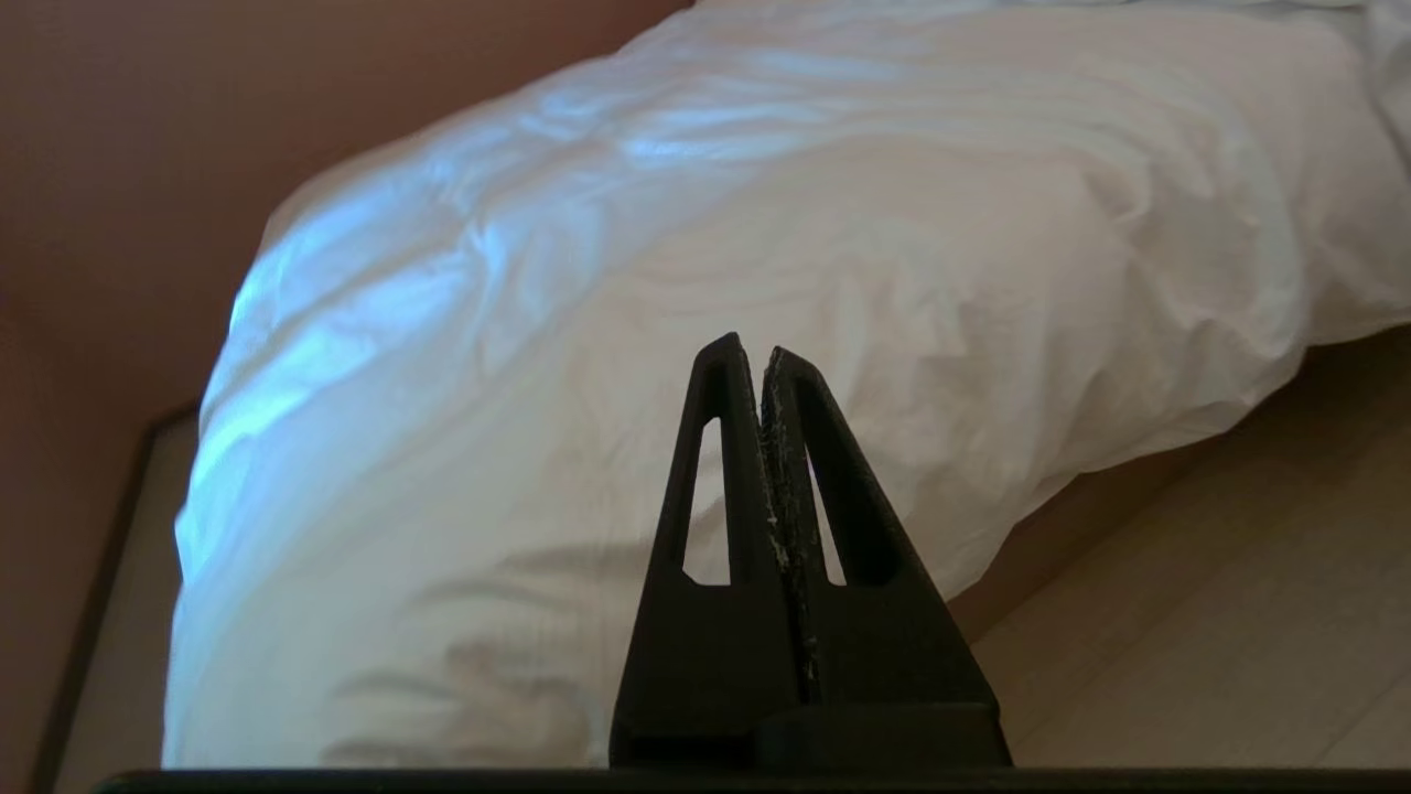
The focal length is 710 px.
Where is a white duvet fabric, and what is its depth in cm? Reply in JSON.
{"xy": [1045, 211], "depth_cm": 57.7}
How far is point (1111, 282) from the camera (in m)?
0.560
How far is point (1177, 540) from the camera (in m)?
1.018
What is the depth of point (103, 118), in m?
2.011
